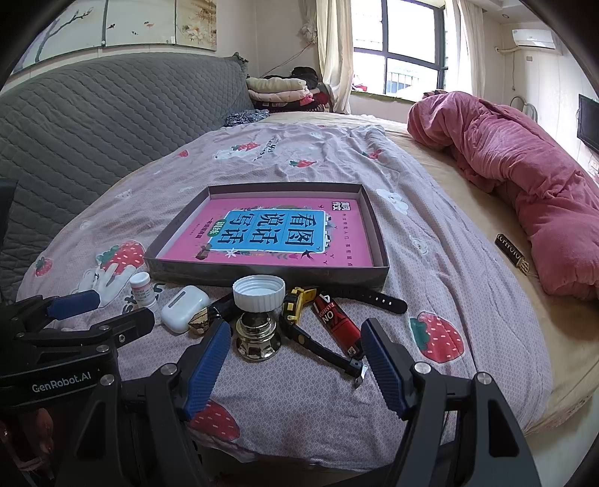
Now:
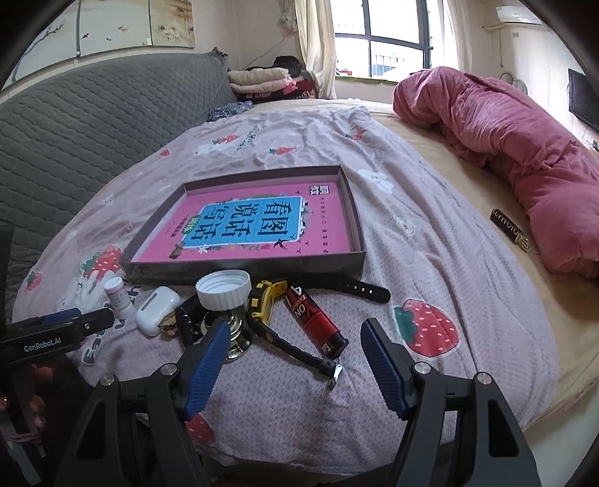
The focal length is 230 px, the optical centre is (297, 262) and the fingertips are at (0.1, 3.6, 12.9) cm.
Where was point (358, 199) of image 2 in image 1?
[378, 218]
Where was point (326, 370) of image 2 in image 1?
[353, 370]
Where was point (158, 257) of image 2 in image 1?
[184, 256]
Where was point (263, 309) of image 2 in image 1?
[297, 313]
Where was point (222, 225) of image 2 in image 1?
[249, 231]
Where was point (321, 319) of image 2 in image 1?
[347, 325]
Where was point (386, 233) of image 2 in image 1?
[403, 252]
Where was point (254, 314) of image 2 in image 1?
[289, 317]
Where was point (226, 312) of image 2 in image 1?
[262, 314]
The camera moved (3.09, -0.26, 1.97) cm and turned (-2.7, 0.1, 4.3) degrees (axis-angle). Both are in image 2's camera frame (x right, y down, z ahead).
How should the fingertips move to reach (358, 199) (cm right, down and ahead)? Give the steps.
Match in image 1: (378, 218)
Lens distortion: too large to triangulate
Estimated depth ≈ 33.9 cm
Right of the camera ≈ 9.5 cm
Down from the camera ≈ -9.8 cm
Offset = (right, down, depth) - fingertips = (9.5, -9.8, 33.9) - (0.1, 3.6, 12.9) = (9.4, -13.4, 21.0) cm
Between the fingers? no
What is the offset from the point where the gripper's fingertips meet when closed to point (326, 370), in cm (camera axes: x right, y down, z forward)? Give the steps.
Match in image 1: (353, 370)
Lens distortion: too large to triangulate
Estimated depth ≈ 16.1 cm
Right of the camera ≈ 2.2 cm
Down from the camera ≈ 8.3 cm
Offset = (right, down, depth) - fingertips = (2.2, 8.3, 16.1) - (0.1, 3.6, 12.9) = (2.1, 4.7, 3.2) cm
Between the fingers? no
